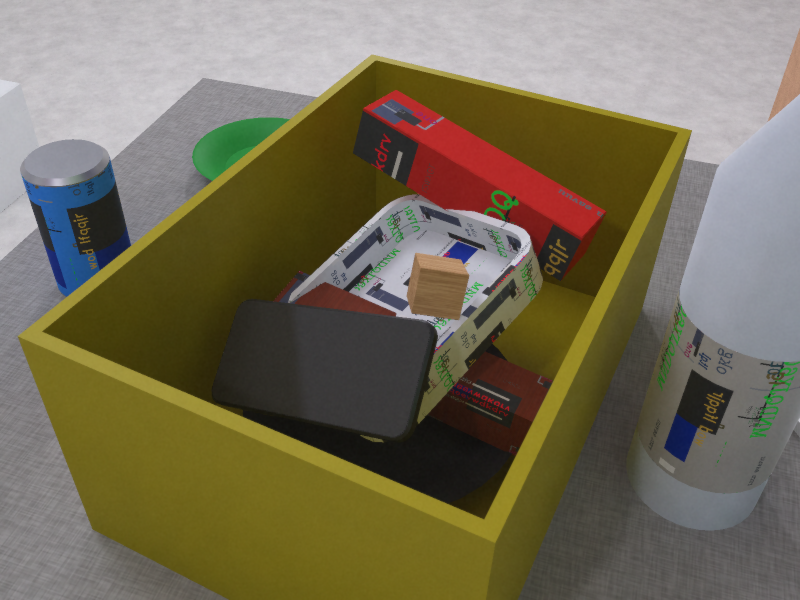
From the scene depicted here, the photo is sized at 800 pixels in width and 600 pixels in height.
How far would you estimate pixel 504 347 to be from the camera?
661 mm

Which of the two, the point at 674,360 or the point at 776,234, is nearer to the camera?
the point at 776,234

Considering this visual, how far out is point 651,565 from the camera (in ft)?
1.704

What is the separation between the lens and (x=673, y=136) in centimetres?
59.4

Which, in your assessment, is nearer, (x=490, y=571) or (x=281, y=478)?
(x=490, y=571)

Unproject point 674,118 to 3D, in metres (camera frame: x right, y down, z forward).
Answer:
(0.856, -0.566, 2.585)

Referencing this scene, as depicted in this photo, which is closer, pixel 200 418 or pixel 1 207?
pixel 200 418

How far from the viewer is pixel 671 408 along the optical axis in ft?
1.636

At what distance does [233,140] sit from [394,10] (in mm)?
2504

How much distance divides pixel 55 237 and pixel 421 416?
13.46 inches

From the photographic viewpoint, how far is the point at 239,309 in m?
0.535

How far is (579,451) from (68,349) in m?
0.341

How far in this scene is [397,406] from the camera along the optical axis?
45.8 centimetres

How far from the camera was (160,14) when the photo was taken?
3123 millimetres

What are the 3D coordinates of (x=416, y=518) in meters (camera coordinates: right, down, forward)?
(0.007, 0.092, 0.351)

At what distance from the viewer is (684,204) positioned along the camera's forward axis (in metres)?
0.825

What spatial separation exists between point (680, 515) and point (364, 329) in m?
0.242
